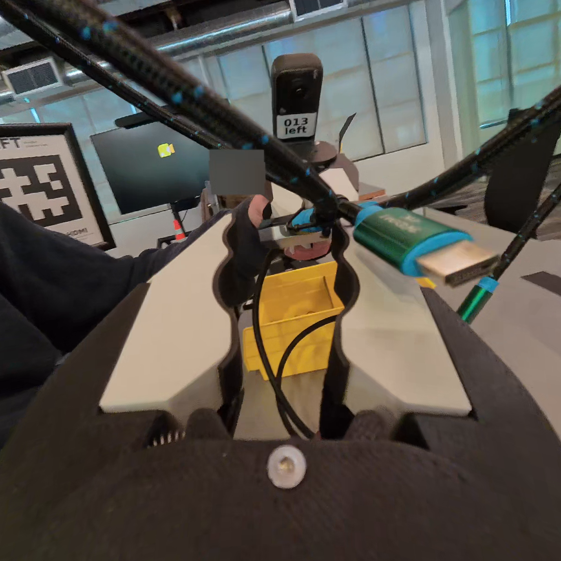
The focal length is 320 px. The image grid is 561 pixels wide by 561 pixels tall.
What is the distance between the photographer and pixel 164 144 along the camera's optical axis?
3569 mm

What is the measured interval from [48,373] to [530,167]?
136.5cm

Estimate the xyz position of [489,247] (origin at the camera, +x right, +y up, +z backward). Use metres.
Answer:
(0.520, 0.091, -0.773)

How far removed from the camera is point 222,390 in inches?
2.94

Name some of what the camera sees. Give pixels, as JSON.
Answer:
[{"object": "thin black cable", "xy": [257, 322]}]

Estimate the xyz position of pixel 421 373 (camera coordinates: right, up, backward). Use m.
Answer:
(0.031, -0.019, -0.071)

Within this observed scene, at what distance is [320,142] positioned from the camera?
0.32 m

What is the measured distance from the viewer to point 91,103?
451.0 centimetres

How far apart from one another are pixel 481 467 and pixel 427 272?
0.126 feet

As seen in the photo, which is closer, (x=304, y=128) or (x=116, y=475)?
(x=116, y=475)

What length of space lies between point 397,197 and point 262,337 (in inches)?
15.52

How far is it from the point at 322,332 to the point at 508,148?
0.41 meters

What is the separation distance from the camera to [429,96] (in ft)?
15.09

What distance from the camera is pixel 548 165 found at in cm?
91.9

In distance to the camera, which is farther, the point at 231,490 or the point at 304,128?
the point at 304,128

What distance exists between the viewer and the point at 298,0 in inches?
138.96

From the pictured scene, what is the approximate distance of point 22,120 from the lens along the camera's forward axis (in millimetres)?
4426
